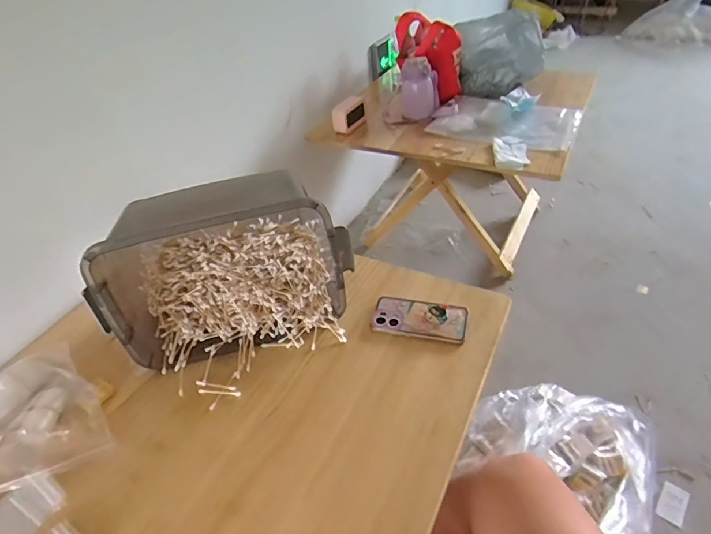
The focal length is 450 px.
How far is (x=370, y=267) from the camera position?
90.0 centimetres

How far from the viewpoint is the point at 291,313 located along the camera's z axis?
78.9 cm

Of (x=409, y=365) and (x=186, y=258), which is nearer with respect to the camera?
(x=409, y=365)

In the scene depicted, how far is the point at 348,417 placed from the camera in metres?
0.662

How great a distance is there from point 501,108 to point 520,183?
631 millimetres

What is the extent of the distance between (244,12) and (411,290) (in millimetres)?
1104

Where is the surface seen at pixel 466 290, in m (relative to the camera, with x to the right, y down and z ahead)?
(0.208, 0.043, 0.839)

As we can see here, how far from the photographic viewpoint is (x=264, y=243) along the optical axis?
0.811 meters

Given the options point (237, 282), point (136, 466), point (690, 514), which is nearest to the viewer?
point (136, 466)

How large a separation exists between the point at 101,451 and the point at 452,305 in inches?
23.72

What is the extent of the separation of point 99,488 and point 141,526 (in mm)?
87

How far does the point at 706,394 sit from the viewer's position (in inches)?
57.46

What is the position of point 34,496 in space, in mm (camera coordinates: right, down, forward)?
(-436, 311, 622)

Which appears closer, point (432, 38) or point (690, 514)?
point (690, 514)

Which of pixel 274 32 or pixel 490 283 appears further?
pixel 490 283

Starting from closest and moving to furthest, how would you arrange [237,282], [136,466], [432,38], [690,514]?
[136,466] < [237,282] < [690,514] < [432,38]

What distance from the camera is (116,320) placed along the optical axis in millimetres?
704

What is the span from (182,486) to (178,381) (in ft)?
0.559

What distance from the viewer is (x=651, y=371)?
1468mm

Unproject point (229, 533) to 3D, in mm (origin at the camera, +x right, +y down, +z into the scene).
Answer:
(-164, 346, 592)

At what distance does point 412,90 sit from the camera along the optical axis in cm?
144.4

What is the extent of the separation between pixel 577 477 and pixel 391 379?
628 mm

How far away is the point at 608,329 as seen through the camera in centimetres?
152.8
